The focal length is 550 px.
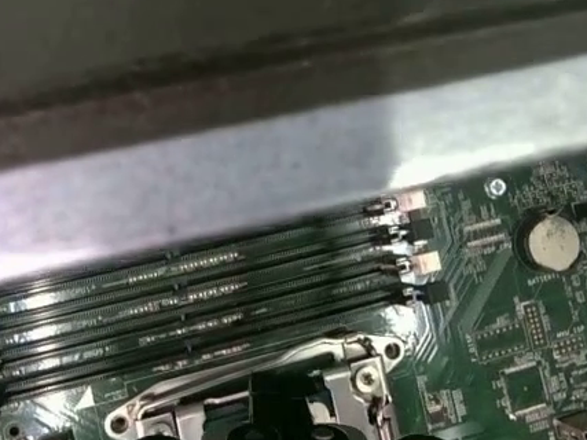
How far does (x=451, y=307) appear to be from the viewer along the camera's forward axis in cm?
20.0

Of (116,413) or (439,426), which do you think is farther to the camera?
(439,426)

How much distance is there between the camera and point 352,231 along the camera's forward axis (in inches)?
7.47

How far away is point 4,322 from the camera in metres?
0.17

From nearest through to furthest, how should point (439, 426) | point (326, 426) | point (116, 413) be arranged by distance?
1. point (326, 426)
2. point (116, 413)
3. point (439, 426)

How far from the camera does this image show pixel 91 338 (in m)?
0.17

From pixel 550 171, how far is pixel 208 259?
130 millimetres

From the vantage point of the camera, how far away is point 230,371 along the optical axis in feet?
0.59

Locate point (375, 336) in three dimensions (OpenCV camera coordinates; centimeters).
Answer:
(2.8, 4.0, 19.3)

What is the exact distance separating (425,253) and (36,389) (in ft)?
0.43

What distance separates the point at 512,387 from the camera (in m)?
0.20

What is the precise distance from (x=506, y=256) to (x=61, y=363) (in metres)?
0.16

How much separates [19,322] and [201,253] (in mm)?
61

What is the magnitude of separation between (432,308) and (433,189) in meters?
0.04

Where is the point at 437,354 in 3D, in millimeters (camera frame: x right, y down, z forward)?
(50, 47, 198)

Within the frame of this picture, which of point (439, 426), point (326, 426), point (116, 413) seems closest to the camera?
point (326, 426)

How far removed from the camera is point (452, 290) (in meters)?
0.20

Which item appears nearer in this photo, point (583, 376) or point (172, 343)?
point (172, 343)

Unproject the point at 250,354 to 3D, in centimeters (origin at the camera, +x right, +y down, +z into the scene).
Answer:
(-1.4, 4.4, 18.3)

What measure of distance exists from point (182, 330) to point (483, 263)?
109 millimetres

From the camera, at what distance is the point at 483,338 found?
202 millimetres

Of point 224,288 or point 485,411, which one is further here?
point 485,411

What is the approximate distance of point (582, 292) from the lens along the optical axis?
0.21 m
